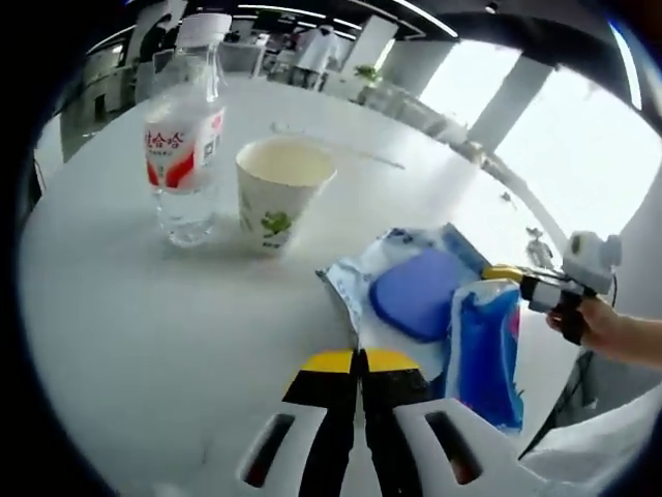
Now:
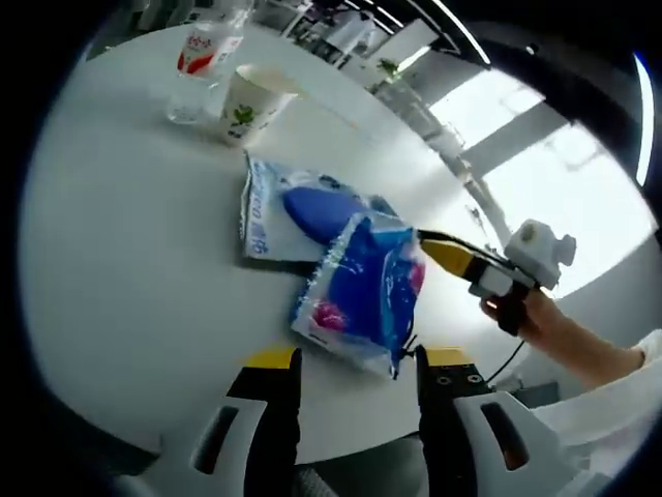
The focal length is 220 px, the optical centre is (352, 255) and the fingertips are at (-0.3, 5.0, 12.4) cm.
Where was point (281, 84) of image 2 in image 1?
[311, 168]
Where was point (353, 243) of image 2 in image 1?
[464, 324]
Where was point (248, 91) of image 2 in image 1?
[272, 193]
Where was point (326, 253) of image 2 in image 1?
[447, 354]
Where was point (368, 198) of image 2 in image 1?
[440, 236]
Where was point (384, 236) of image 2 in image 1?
[492, 305]
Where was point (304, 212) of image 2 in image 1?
[403, 313]
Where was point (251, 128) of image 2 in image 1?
[292, 233]
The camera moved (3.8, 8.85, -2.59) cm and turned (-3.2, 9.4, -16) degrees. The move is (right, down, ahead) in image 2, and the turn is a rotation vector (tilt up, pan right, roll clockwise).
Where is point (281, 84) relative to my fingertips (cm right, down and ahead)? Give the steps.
Same point in image 1: (311, 168)
Lens distortion: too large to triangulate
Estimated depth: about 17.8 cm
Right of the camera: about -7.8 cm
Down from the camera: about -18.8 cm
From the fingertips = (right, down, depth) - fingertips = (-7.8, -18.8, 17.8) - (-0.3, 5.0, 12.4) = (-7.5, -23.8, 5.4) cm
Would the fingertips close on that exact spot? no
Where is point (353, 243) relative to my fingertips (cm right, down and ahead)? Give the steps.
Same point in image 1: (464, 324)
Lens distortion: too large to triangulate
Estimated depth: about 19.6 cm
Right of the camera = (x - centre x) * depth / focal length = (353 - 352) * 19.6 / 220 = 0.1 cm
Down from the camera = (y - centre y) * depth / focal length = (243 - 255) * 19.6 / 220 = -1.1 cm
From the fingertips = (right, down, depth) - fingertips = (0.1, -1.1, 19.6) - (-0.3, 5.0, 12.4) = (0.4, -6.1, 7.2) cm
Would the fingertips close on that exact spot? no
